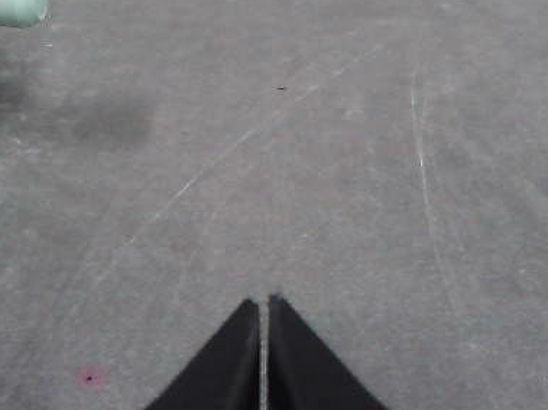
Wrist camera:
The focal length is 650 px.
**Question:** how far is the point at (x=360, y=13) from the point at (x=341, y=71) in real life
[mm] A rough figure will do. Write numbers in words.
**Answer:** One hundred twenty-five millimetres.

**Question:** Depth to the point at (x=344, y=376), please. [mm] A rough figure will do. Write numbers in words.
**Answer:** Ninety-three millimetres.

**Question:** Estimate how far from the lens the point at (x=385, y=367) is. [mm] A rough figure will do. Write numbers in words.
**Answer:** Two hundred sixty-eight millimetres.

**Question:** Which sits closer to the camera, the point at (x=360, y=13) or the point at (x=414, y=137), in this frame?
**Answer:** The point at (x=414, y=137).

**Question:** What is the distance between the camera and the point at (x=341, y=71), in mm? A rough figure will do. Write numbers in words.
**Answer:** Four hundred eighty-three millimetres.

**Question:** Distance, the point at (x=414, y=137) to the point at (x=532, y=31), in mm? A rough figure will do. Write numbers in words.
**Answer:** Two hundred forty-five millimetres.

